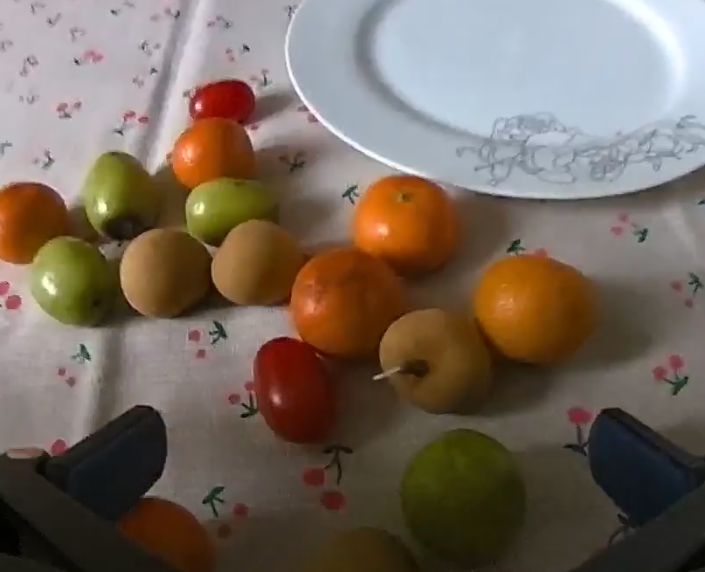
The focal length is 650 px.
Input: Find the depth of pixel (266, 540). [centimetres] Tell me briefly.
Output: Measured from the camera, pixel (266, 540) is 15.0 centimetres away.
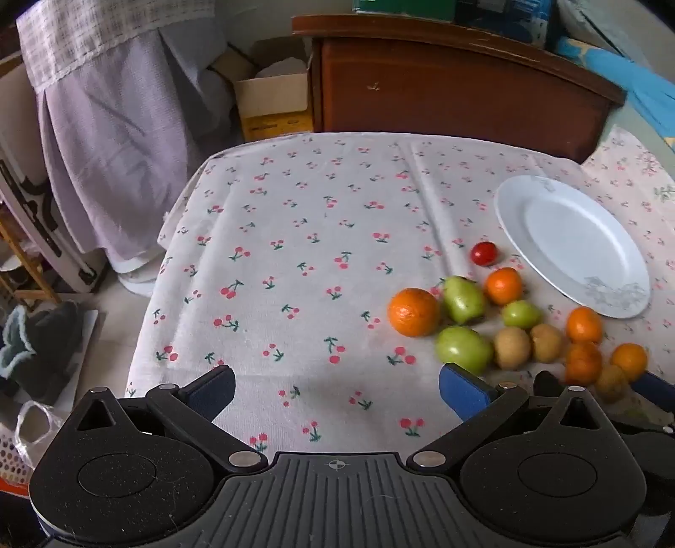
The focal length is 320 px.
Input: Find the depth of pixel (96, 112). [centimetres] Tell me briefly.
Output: Measured from the camera, pixel (96, 112) is 31.7 centimetres away.
